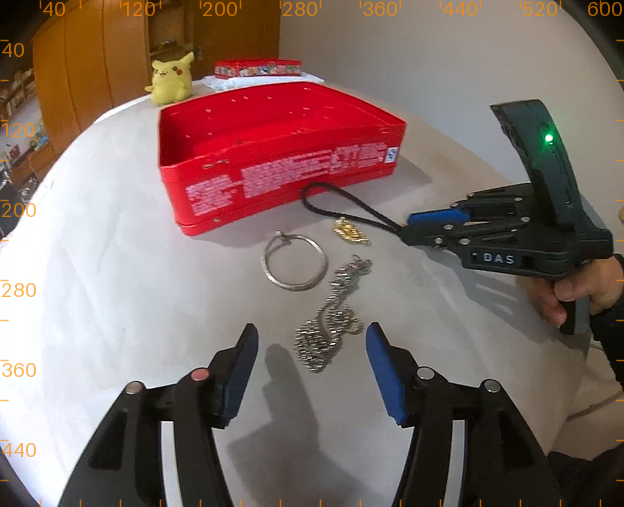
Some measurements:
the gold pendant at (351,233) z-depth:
19.0 cm.
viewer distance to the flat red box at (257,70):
54.5 cm.
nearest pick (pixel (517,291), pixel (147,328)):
Pixel (147,328).
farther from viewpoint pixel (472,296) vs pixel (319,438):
Pixel (472,296).
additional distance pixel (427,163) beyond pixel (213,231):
11.1 cm.
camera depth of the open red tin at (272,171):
17.9 cm.
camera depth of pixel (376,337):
9.9 cm.
